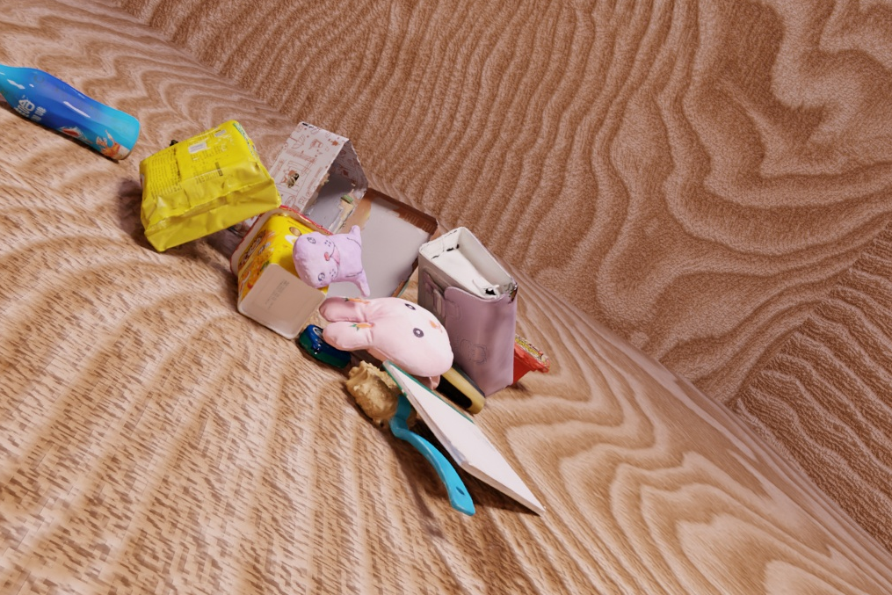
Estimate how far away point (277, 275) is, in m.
0.873
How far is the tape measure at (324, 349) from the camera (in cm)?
91.4
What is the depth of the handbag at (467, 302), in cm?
109.7
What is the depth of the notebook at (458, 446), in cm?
86.6
